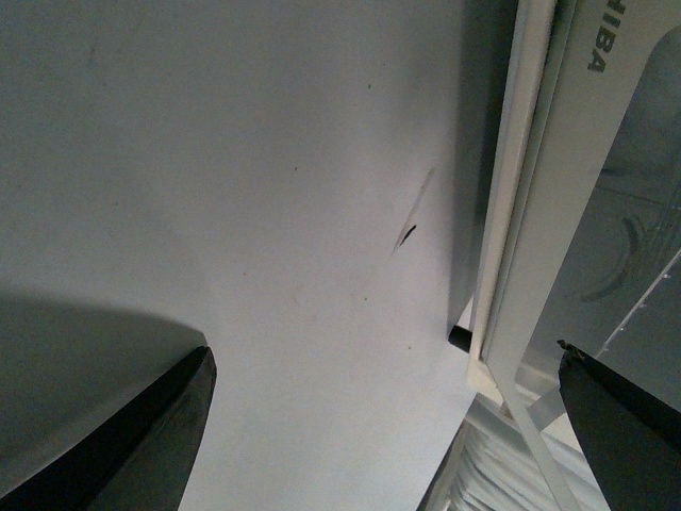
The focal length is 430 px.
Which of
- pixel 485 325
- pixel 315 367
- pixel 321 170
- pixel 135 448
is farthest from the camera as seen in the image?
pixel 485 325

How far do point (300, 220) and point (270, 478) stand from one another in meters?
0.108

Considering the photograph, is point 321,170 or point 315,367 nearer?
point 321,170

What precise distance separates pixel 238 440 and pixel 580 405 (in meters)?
0.095

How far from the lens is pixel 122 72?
0.200 ft

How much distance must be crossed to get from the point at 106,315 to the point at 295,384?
0.084 metres

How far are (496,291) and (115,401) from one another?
0.638 feet

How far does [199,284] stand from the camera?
9.1 cm

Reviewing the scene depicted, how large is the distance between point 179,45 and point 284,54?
2.4 centimetres

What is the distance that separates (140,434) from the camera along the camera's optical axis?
71 mm

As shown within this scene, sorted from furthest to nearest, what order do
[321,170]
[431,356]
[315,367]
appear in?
[431,356]
[315,367]
[321,170]

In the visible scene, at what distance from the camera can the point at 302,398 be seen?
0.516ft

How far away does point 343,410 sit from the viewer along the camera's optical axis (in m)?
0.201

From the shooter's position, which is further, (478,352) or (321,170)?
(478,352)

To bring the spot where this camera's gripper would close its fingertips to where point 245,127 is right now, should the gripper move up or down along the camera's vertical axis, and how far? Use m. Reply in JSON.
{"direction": "up", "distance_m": 0.048}

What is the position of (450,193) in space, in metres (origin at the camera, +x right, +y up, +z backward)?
(0.054, 0.033, -0.206)

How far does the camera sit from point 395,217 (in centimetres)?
16.2

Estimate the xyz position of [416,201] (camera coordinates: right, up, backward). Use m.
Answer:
(0.031, 0.025, -0.174)

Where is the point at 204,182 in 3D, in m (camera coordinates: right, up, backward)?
(-0.026, 0.015, -0.081)

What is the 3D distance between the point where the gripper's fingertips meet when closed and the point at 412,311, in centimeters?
13.5

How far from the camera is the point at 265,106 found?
8.6 cm

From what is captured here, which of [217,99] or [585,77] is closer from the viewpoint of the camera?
[217,99]

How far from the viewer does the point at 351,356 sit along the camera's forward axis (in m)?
0.182

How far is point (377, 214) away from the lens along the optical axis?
0.148 meters

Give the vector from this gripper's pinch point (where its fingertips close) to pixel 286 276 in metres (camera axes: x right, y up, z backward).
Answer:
(-0.024, 0.017, -0.015)

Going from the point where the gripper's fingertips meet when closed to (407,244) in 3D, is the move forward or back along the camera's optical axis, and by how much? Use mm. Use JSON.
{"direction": "forward", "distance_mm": 82}
